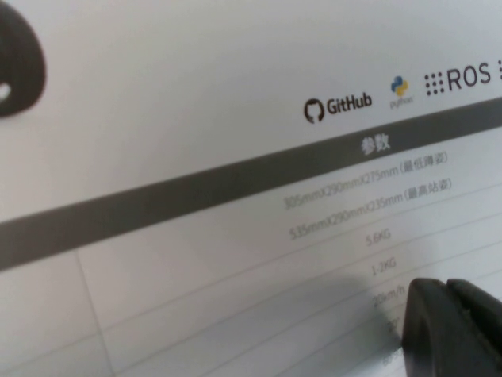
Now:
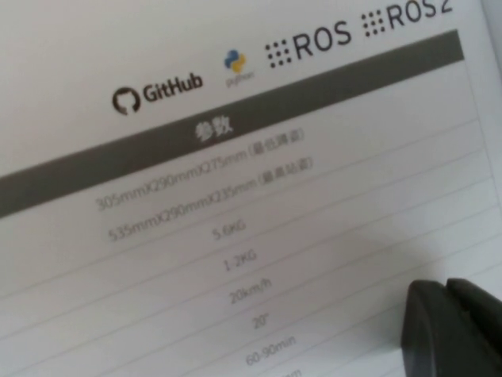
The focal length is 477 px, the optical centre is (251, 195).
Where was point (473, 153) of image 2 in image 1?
out of view
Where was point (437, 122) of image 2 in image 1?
out of view
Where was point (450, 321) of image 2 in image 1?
on the gripper
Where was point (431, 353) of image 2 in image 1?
on the gripper
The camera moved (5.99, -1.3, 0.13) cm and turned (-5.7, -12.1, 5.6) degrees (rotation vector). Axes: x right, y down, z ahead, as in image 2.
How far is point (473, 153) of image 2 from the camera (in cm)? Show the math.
In image 1: out of view, so can't triangulate
Estimated depth ≈ 12.4 cm
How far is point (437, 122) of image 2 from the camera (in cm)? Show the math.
In image 1: out of view, so can't triangulate
Estimated depth ≈ 11.9 cm
